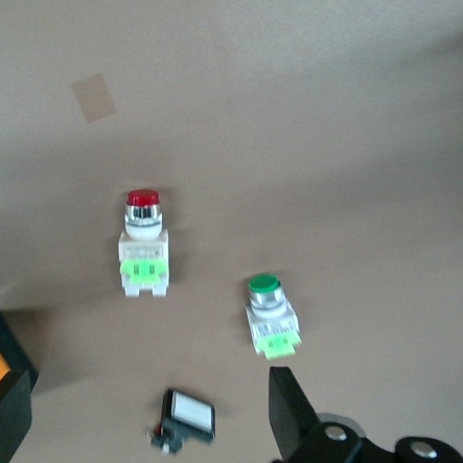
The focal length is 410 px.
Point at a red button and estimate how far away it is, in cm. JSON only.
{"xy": [140, 197], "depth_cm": 29.9}
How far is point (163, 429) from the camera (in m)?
0.377
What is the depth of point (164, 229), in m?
0.325
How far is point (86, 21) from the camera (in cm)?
27.5
